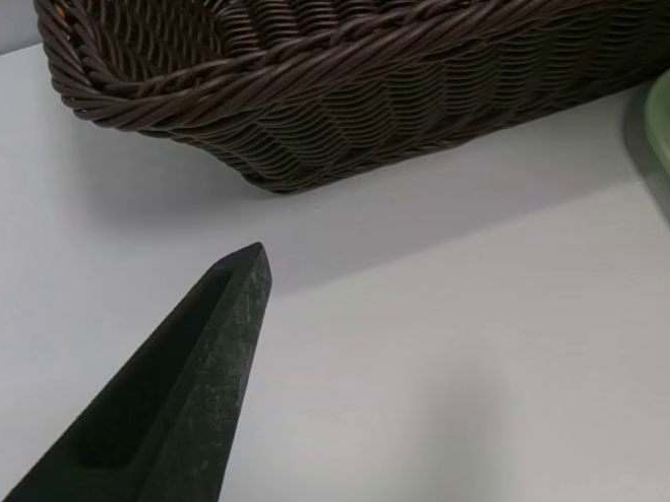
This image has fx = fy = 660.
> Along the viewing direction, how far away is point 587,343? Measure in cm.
I'd estimate 23.6 centimetres.
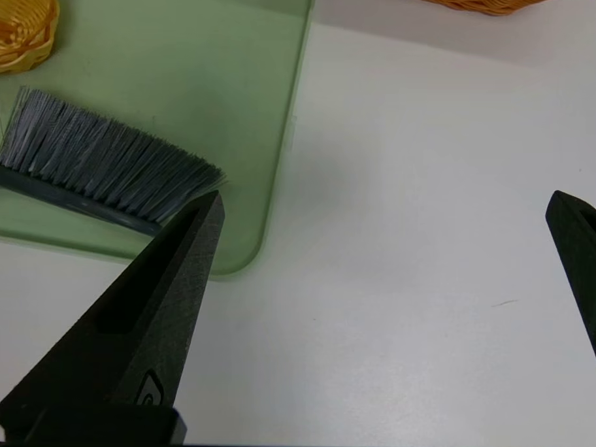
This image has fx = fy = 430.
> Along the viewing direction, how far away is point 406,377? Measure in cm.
I'd estimate 32.3 centimetres.
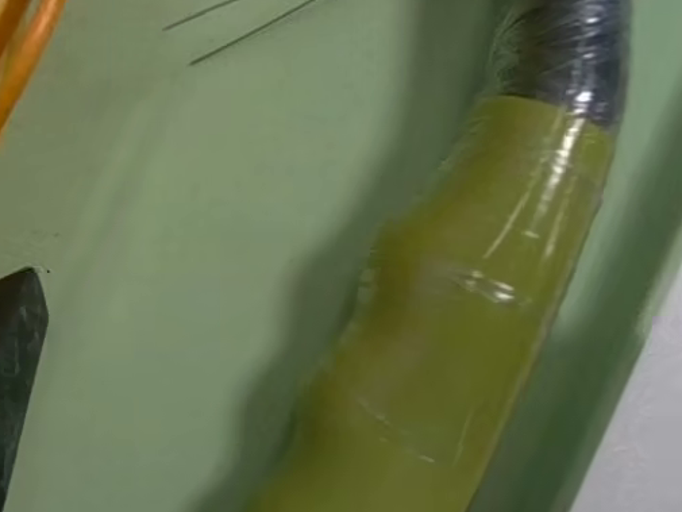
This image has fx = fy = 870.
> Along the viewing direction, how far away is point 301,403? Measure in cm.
I'd estimate 12.4 centimetres.
